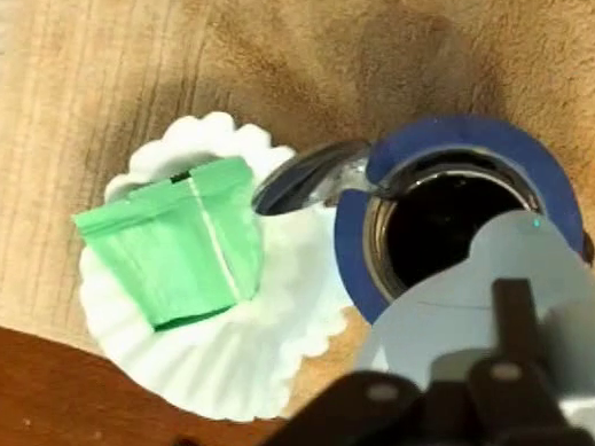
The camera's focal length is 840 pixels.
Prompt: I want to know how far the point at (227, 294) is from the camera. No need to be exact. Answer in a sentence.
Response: The range from the camera to the point at (227, 294) is 46 centimetres.

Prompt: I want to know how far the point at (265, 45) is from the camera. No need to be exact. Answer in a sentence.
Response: The range from the camera to the point at (265, 45) is 43 centimetres.

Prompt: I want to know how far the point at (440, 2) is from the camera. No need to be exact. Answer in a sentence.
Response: The range from the camera to the point at (440, 2) is 41 centimetres.

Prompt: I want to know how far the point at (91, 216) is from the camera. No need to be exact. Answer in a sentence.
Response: The range from the camera to the point at (91, 216) is 43 centimetres.

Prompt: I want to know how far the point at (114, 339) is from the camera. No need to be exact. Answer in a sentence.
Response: The range from the camera to the point at (114, 339) is 47 centimetres.

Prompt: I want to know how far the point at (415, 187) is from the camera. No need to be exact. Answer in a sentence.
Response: The range from the camera to the point at (415, 187) is 36 centimetres.

